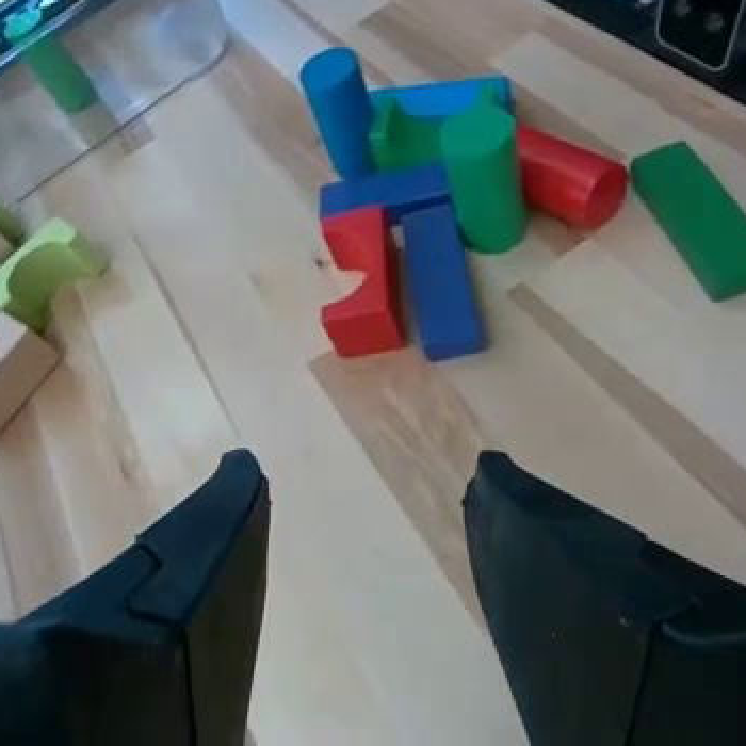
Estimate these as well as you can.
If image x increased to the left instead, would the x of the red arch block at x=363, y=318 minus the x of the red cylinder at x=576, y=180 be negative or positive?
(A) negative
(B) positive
B
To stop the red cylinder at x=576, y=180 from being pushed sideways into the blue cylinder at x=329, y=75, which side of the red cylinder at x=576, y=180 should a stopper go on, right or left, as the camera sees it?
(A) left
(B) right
A
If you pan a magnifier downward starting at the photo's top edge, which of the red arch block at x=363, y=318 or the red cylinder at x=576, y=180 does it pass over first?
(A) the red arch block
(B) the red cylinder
B
